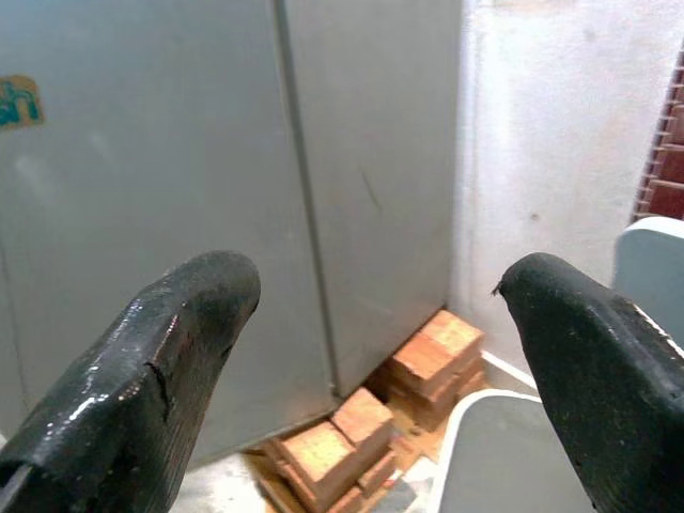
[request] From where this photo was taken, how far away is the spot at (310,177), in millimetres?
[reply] Measured from the camera, the spot at (310,177) is 562 mm away.
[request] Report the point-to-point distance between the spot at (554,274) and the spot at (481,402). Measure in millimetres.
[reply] The vector from the spot at (554,274) to the spot at (481,402) has a length of 474 mm.
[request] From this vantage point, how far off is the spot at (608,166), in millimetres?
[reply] The camera is separated from the spot at (608,166) by 637 mm.
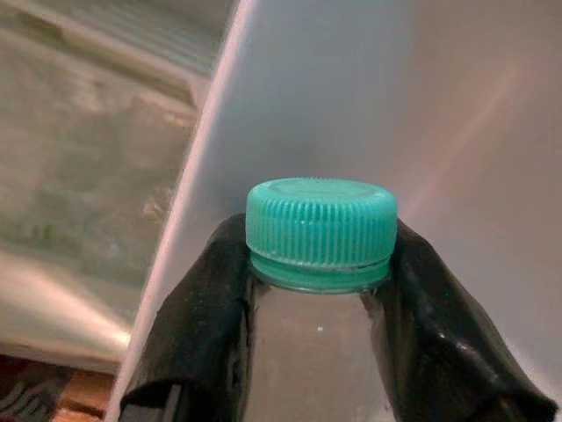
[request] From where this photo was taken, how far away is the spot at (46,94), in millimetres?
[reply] Measured from the camera, the spot at (46,94) is 276 mm away.
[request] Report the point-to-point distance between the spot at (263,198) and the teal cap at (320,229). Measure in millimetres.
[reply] The vector from the spot at (263,198) to the teal cap at (320,229) has a length of 13 mm.
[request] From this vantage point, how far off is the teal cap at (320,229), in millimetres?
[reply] The camera is separated from the teal cap at (320,229) by 64 mm.
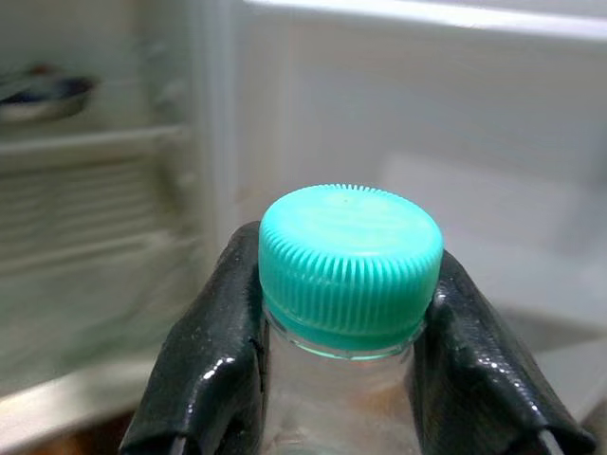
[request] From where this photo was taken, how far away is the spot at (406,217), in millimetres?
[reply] Measured from the camera, the spot at (406,217) is 67 mm away.
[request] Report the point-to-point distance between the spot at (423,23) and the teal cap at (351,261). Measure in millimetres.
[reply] The vector from the spot at (423,23) to the teal cap at (351,261) has a length of 234 mm.
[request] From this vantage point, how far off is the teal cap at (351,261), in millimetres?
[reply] The camera is separated from the teal cap at (351,261) by 58 mm.
